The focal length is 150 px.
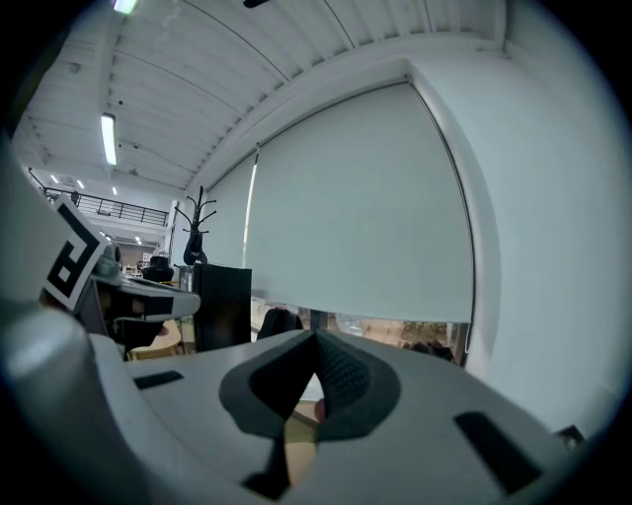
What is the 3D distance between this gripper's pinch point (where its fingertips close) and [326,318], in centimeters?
100.3

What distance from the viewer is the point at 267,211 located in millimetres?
1294

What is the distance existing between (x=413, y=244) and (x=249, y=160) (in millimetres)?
2063

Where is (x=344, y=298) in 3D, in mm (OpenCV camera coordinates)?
(162, 258, 845)

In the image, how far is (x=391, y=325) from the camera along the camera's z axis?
0.971 m

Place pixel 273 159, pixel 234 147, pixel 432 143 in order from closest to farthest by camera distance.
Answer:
pixel 432 143 < pixel 273 159 < pixel 234 147

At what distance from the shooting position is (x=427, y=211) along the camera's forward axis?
0.671m

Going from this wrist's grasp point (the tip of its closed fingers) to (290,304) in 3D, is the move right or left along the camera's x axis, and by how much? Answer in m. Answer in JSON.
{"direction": "left", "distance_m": 0.176}

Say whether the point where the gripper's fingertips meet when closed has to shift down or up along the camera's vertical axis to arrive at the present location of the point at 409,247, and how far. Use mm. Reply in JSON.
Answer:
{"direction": "up", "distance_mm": 91}

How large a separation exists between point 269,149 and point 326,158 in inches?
35.19

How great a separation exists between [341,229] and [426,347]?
0.801m

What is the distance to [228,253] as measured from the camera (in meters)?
1.558

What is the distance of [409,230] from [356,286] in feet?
1.377

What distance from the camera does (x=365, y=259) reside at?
0.811 metres

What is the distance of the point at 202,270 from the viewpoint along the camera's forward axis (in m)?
0.682

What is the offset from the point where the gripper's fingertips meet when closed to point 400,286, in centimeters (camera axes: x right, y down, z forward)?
(44.0, 11.3, 59.5)

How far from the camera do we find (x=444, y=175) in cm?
62.6

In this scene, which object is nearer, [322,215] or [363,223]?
[363,223]

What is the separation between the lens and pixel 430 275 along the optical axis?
0.634m

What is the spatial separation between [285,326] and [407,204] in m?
1.079

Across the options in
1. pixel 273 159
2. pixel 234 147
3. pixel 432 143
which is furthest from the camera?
pixel 234 147

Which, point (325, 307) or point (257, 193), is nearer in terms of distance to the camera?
point (325, 307)

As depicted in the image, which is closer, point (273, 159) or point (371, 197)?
point (371, 197)

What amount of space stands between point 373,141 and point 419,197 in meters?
0.534

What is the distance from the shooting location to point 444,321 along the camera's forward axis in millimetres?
565

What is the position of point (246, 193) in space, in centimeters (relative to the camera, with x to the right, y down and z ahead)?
(-80.0, -69.4, 154.6)

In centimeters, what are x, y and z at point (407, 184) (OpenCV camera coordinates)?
(52.1, -40.0, 73.5)
